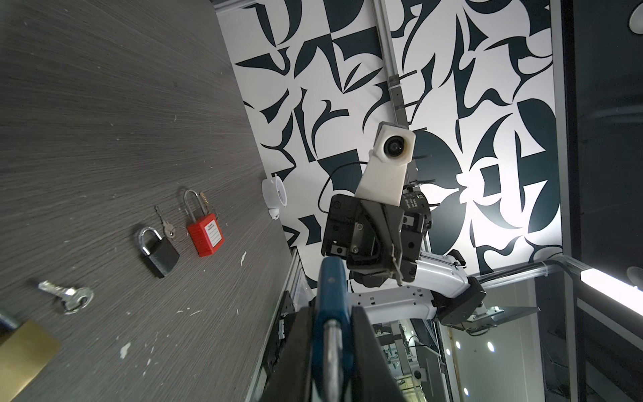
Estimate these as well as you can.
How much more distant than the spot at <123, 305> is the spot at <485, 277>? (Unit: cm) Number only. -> 60.1
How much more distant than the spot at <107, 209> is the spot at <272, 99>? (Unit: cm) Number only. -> 49.3
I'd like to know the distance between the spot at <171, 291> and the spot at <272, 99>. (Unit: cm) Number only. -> 58.4
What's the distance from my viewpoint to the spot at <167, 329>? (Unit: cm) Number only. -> 23.9
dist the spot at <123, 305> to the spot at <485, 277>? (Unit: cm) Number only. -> 97.4
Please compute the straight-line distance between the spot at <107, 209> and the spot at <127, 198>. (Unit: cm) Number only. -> 2.3
